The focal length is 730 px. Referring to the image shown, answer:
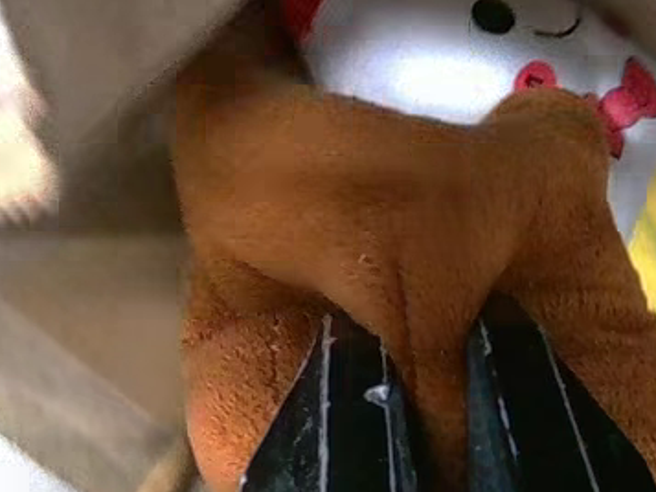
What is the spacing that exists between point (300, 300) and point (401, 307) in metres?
0.016

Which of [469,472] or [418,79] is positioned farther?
[418,79]

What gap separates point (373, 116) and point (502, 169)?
18mm

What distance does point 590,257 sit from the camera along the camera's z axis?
0.332 ft

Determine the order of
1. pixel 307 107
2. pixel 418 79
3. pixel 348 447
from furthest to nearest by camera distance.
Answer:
pixel 418 79, pixel 307 107, pixel 348 447

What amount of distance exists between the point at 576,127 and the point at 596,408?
52 millimetres

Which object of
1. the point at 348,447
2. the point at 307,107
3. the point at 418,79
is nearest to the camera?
the point at 348,447

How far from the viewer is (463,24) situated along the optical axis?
0.137 m

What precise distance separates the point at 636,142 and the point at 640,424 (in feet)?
0.240

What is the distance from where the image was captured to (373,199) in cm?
8.7

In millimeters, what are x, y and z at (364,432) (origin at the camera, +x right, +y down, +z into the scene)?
(4, 18, 70)

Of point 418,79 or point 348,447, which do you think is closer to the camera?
point 348,447

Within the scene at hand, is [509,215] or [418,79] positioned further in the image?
[418,79]

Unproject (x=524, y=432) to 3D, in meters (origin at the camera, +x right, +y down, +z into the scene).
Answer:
(0.019, 0.018, 0.069)

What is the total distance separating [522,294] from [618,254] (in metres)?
0.019

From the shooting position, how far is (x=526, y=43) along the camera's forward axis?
5.50 inches

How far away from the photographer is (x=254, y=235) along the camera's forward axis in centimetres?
9.3

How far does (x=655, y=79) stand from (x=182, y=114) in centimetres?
10.6

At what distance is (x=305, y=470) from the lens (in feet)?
0.221

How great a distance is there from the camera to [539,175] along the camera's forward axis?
0.098 metres

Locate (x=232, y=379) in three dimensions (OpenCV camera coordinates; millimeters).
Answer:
(-12, 17, 95)

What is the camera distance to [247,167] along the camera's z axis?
9.5cm

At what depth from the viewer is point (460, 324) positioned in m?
0.084
